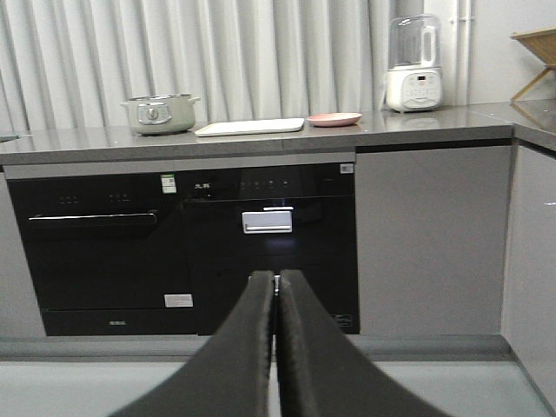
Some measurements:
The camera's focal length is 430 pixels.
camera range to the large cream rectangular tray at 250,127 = 65.8 in
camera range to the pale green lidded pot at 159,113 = 63.9 in
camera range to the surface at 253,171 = 53.7 in
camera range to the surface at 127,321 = 62.3 in
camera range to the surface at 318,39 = 73.4 in
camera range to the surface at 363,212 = 53.9 in
